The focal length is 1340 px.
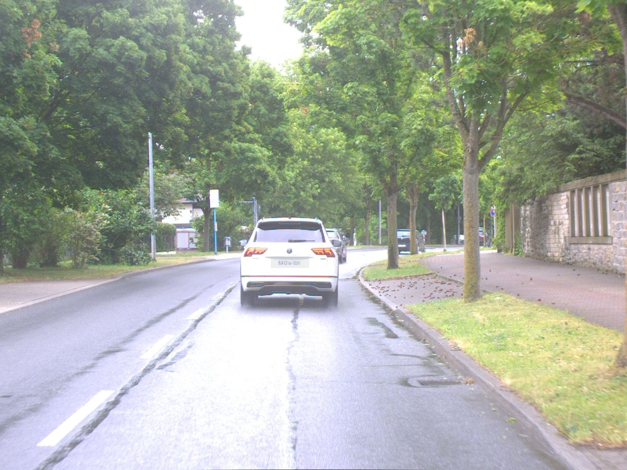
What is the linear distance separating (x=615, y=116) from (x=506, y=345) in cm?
1834

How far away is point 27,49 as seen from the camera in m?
26.1

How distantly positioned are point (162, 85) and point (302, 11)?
260 inches

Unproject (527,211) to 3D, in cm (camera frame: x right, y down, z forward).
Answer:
(725, -79, 4558)

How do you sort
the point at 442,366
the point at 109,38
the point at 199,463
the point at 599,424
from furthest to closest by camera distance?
the point at 109,38 → the point at 442,366 → the point at 599,424 → the point at 199,463

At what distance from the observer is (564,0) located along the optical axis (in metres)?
20.0

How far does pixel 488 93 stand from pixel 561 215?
763 inches

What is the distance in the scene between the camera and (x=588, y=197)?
35.0 meters

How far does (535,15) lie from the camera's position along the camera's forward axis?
693 inches

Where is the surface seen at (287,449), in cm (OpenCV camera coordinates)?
(-18, 144, 910)

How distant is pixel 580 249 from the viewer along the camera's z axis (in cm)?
3593

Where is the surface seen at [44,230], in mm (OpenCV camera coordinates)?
(-7127, -105, 35501)

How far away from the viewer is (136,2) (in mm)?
35311

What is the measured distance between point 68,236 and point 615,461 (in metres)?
35.9

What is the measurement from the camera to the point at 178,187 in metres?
67.5

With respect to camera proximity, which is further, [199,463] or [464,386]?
[464,386]

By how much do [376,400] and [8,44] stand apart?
16012 mm

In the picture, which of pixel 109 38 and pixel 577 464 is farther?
pixel 109 38

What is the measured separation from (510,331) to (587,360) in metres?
3.64

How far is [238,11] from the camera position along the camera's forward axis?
2182 inches

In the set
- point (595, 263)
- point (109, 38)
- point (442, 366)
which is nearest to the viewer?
point (442, 366)

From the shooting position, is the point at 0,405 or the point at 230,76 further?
the point at 230,76

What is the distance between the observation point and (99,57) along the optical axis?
121ft
